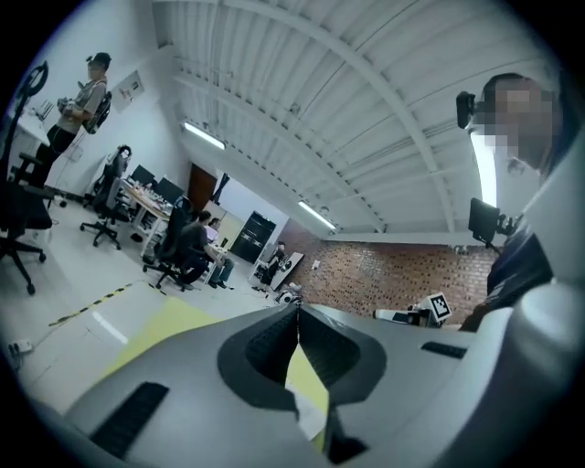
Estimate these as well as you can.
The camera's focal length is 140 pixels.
Camera-to-point 319,160 range? Roughly is fine. Spell it out.
Answer:
two hundred twenty centimetres
Compute the depth of point 263,196 in camera coordinates. Roughly is fine. Spell it out.
Answer:
three hundred ninety-six centimetres
How far is point 296,148 from point 266,238? Roughly is fine. Spell it out.
Answer:
six hundred forty-two centimetres
Depth estimate for point 322,115, please. Roughly is fine. Spell it out.
Answer:
one hundred forty-eight centimetres
Which has the larger distance to the camera, point 218,127 or point 296,148?
Answer:
point 218,127
I'd like the distance from the camera to point 266,238. Roughly is fine. Spell it out.
Answer:
eight hundred one centimetres
If I'm looking through this camera, how far away is point 330,217? Roughly is fine. Spell it out.
Answer:
four hundred three centimetres
